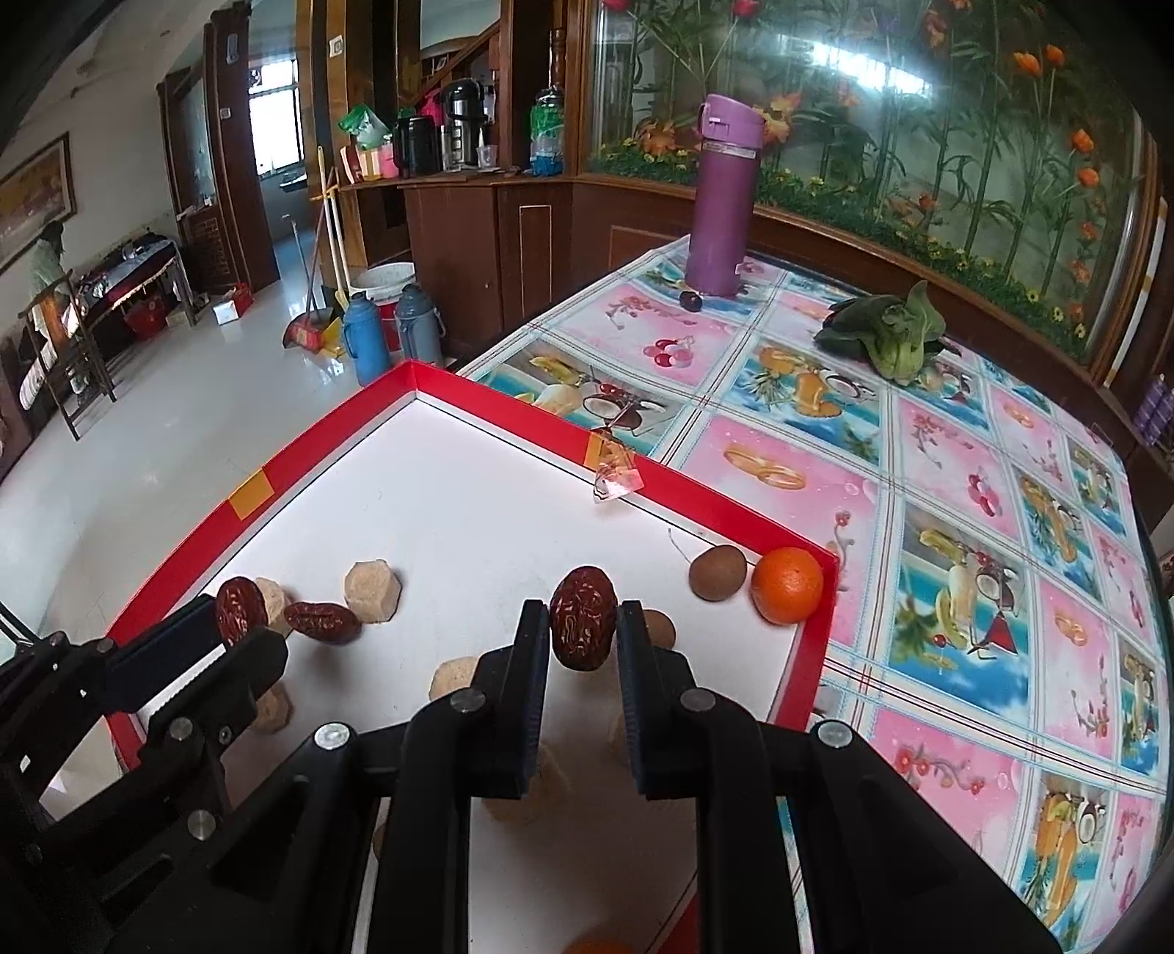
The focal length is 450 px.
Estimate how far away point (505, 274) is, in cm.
135.1
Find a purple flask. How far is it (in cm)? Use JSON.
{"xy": [721, 195], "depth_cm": 36.4}
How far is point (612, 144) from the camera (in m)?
1.081
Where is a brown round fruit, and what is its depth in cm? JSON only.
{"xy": [717, 571], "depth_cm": 18.4}
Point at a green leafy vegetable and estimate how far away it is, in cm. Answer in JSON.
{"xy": [888, 335], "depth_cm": 31.9}
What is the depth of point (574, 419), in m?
0.282
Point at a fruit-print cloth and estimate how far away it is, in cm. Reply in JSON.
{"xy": [954, 456], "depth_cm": 28.3}
